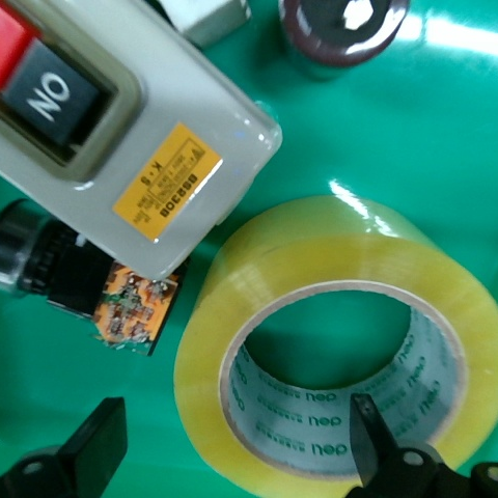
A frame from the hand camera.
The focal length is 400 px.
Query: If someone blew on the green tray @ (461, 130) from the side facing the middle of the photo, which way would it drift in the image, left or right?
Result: Right.
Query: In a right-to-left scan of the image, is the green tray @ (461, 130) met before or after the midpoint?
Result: Before.
